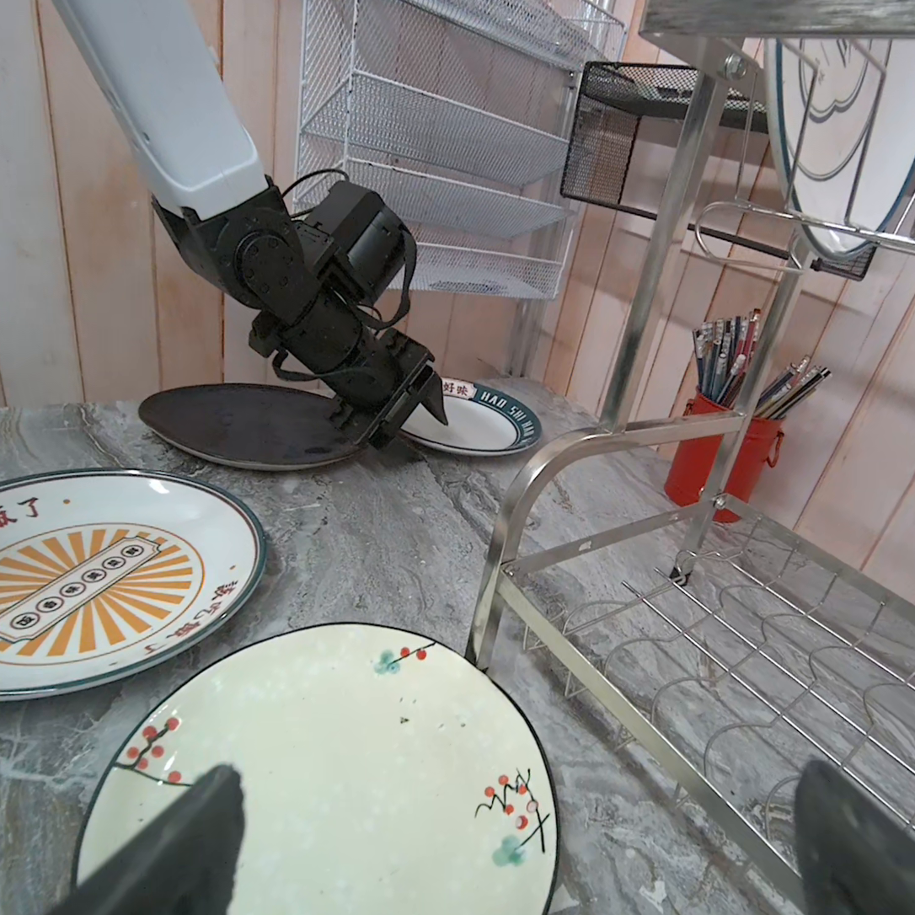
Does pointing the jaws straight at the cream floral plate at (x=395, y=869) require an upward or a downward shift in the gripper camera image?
down

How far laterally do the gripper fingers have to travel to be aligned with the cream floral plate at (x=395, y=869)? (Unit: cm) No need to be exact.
5 to the left

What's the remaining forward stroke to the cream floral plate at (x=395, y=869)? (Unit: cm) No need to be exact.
8

